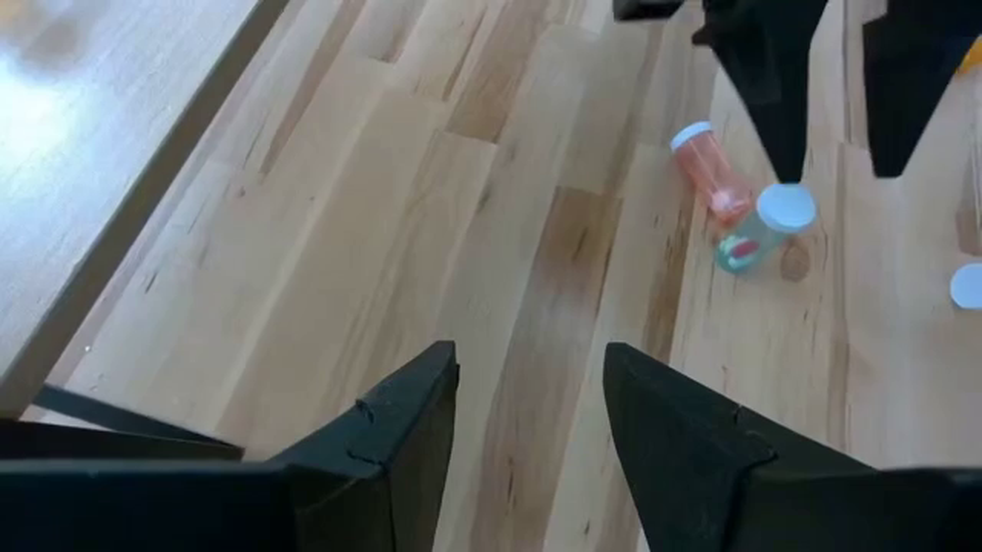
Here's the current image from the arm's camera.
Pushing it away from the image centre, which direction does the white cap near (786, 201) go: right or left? right
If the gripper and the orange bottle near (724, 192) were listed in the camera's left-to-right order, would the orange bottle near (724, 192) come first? no
